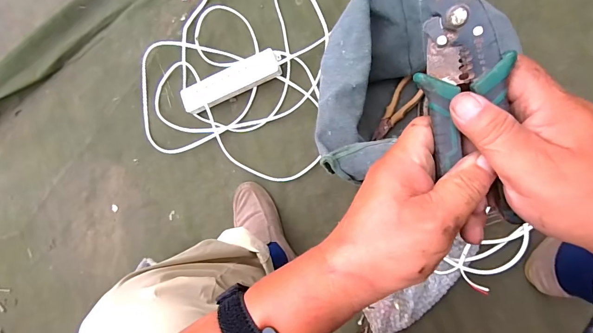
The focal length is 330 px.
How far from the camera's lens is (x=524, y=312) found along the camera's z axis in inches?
22.80

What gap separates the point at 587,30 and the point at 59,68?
118.5 cm

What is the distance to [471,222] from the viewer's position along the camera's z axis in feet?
0.718

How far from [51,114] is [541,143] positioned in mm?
1020

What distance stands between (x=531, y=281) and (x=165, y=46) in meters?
0.894

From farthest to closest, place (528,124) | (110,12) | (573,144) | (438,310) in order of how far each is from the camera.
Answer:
1. (110,12)
2. (438,310)
3. (528,124)
4. (573,144)

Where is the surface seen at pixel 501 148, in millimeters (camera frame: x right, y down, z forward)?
(115, -10, 188)

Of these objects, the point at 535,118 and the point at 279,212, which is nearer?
the point at 535,118

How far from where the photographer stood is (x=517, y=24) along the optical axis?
2.170 ft

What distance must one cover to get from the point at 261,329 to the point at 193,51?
708mm

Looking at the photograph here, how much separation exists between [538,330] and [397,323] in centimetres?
23.2

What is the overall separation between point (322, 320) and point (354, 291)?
0.027 metres

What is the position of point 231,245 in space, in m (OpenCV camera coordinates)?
(-0.099, 0.120, 0.509)

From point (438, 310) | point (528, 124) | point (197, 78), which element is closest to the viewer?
point (528, 124)

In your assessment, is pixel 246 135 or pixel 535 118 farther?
pixel 246 135

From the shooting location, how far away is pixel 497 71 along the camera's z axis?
7.81 inches

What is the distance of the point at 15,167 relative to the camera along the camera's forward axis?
0.900 m

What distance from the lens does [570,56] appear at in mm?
632

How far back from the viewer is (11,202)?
88.8 cm

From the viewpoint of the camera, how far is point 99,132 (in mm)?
839

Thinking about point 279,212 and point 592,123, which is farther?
point 279,212

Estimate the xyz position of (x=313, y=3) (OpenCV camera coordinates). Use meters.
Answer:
(0.038, -0.357, 0.734)

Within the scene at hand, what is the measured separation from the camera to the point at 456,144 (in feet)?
0.701
